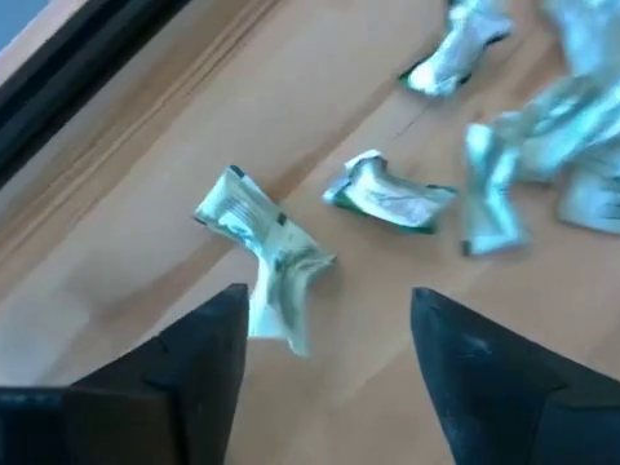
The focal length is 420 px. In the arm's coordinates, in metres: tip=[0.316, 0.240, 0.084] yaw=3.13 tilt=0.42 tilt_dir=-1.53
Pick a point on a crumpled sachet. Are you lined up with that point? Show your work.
Crumpled sachet: at (275, 317)
Going straight down, the gripper lands at: (326, 290)
Error right in the picture ≈ -0.021 m
Error up in the picture ≈ -0.007 m
Picture right, in the arm's axes = (cos(yaw), sin(yaw)) = (cos(3.13), sin(3.13)) = (-1.000, 0.012)
Picture up, in the arm's axes = (-sin(yaw), cos(yaw)) = (-0.012, -1.000)
Move = error right × picture right + error up × picture up = -0.021 × (-1.000, 0.012) + (-0.007) × (-0.012, -1.000) = (0.021, 0.007) m
Goal = tip + move = (0.316, 0.240) + (0.021, 0.007) = (0.337, 0.247) m
Length of the move = √(0.021² + 0.007²) = 0.022 m
Lined up (within 0.02 m)? 0.022 ≥ 0.02, so no
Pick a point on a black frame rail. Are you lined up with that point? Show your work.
Black frame rail: at (36, 116)
Going straight down, the gripper lands at: (326, 290)
Error right in the picture ≈ -0.127 m
Error up in the picture ≈ 0.078 m
Picture right, in the arm's axes = (cos(yaw), sin(yaw)) = (cos(3.13), sin(3.13)) = (-1.000, 0.012)
Picture up, in the arm's axes = (-sin(yaw), cos(yaw)) = (-0.012, -1.000)
Move = error right × picture right + error up × picture up = -0.127 × (-1.000, 0.012) + 0.078 × (-0.012, -1.000) = (0.126, -0.080) m
Goal = tip + move = (0.316, 0.240) + (0.126, -0.080) = (0.442, 0.160) m
Length of the move = √(0.126² + (-0.080)²) = 0.149 m
Lined up (within 0.02 m)? 0.149 ≥ 0.02, so no
